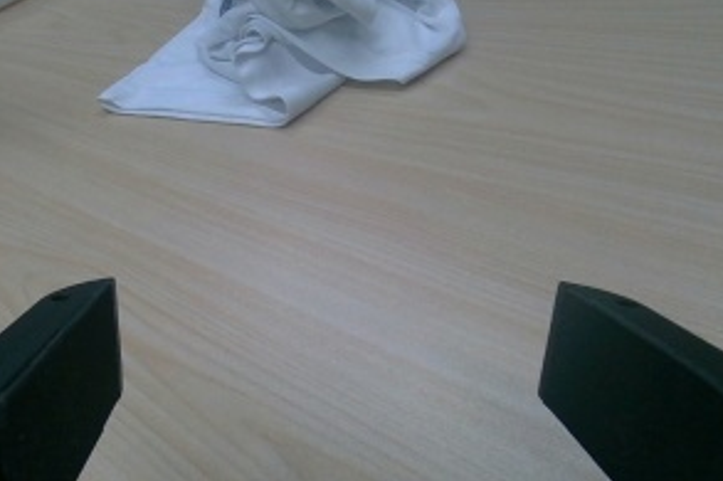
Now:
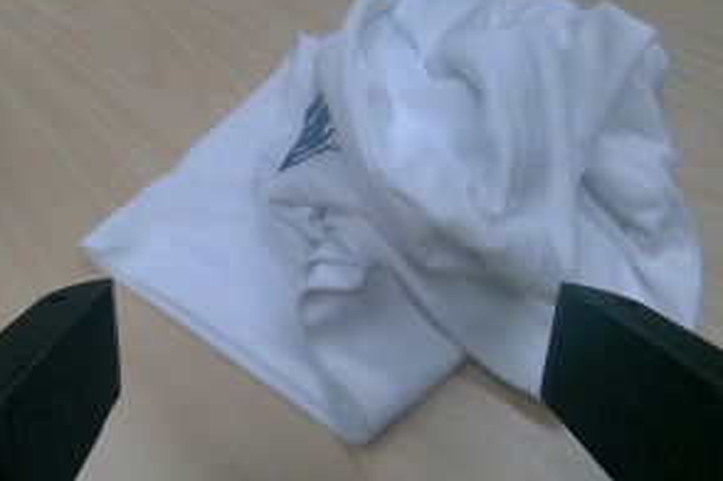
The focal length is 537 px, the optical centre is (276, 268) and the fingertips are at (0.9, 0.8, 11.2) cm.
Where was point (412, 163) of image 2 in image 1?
out of view
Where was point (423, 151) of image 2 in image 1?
out of view
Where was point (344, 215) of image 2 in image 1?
[249, 19]
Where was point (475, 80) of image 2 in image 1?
out of view
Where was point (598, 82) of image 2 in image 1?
out of view
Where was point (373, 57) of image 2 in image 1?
out of view
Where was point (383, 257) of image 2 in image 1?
[275, 32]
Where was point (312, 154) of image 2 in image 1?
[226, 10]
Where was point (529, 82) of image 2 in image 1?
out of view
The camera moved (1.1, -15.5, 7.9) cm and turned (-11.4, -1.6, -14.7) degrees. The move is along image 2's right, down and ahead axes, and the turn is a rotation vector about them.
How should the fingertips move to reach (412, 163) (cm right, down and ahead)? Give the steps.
In image 1: out of view, so can't triangulate
Depth ≈ 14.1 cm
Right of the camera = (x − centre x) × depth ÷ focal length = (412 − 276) × 14.1 ÷ 537 = 3.6 cm
Down from the camera = (y − centre y) × depth ÷ focal length = (163 − 268) × 14.1 ÷ 537 = -2.8 cm
From the fingertips = (right, down, depth) − fingertips = (3.6, -2.8, 14.1) − (0.9, 0.8, 11.2) = (2.7, -3.6, 2.9) cm
Between the fingers? no
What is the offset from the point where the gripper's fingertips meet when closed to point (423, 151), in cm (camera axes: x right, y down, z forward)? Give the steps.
In image 1: out of view, so can't triangulate
Depth ≈ 14.2 cm
Right of the camera = (x − centre x) × depth ÷ focal length = (423 − 276) × 14.2 ÷ 537 = 3.9 cm
Down from the camera = (y − centre y) × depth ÷ focal length = (151 − 268) × 14.2 ÷ 537 = -3.1 cm
From the fingertips = (right, down, depth) − fingertips = (3.9, -3.1, 14.2) − (0.9, 0.8, 11.2) = (3.0, -3.9, 3.0) cm
Between the fingers? no
